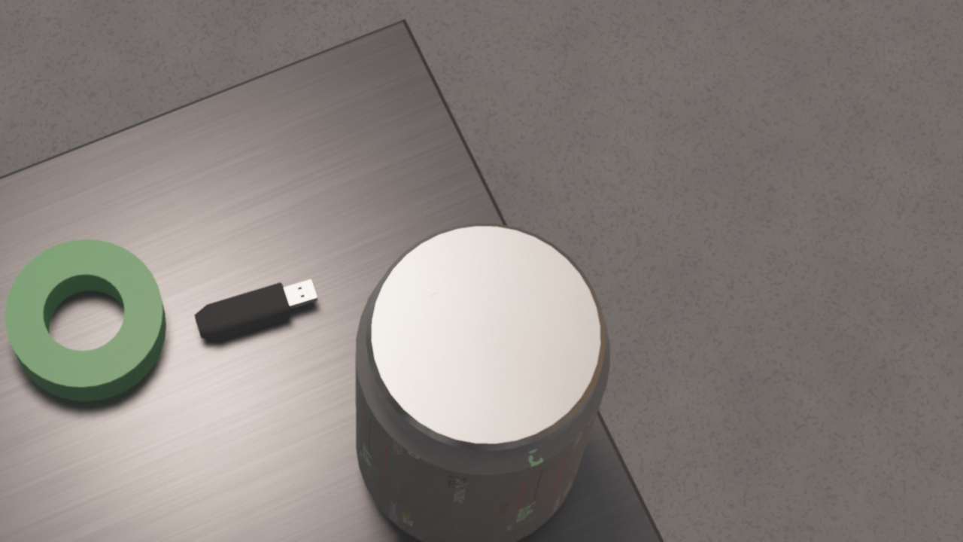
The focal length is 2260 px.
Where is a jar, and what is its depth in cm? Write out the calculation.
Position in the image: (478, 383)
Opposite edges: (356, 382), (606, 382)
Span in pixels = 606 - 356 = 250 px
Actual span ~ 8.7 cm
Depth = focal length * actual span / span in pixels = 2260 * 8.7 / 250 = 78.6 cm
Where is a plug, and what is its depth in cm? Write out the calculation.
Position in the image: (252, 309)
Opposite edges: (197, 326), (315, 291)
Span in pixels = sqrt((315 - 197)**2 + (326 - 291)**2) = 123 px
Actual span ~ 4.9 cm
Depth = focal length * actual span / span in pixels = 2260 * 4.9 / 123 = 90.0 cm
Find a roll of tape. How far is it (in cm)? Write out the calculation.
Position in the image: (70, 278)
Opposite edges: (64, 242), (106, 398)
Span in pixels = sqrt((106 - 64)**2 + (398 - 242)**2) = 162 px
Actual span ~ 6.5 cm
Depth = focal length * actual span / span in pixels = 2260 * 6.5 / 162 = 90.7 cm
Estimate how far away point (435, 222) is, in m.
0.933
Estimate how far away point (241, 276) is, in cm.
92.1
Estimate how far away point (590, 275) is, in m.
1.753
